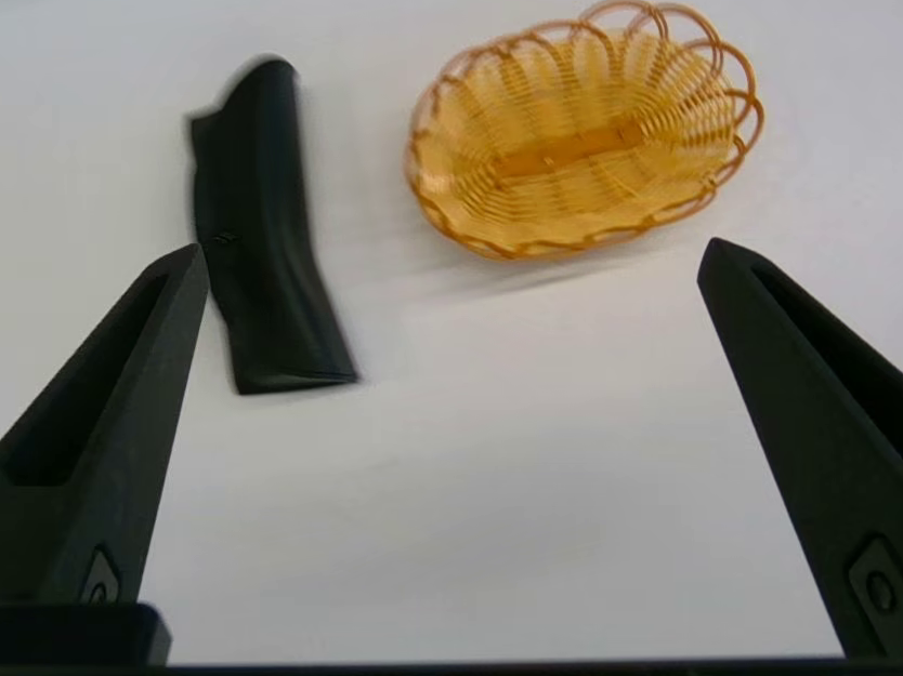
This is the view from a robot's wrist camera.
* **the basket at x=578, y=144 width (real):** 12.2 centimeters
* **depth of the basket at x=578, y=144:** 38.9 centimeters
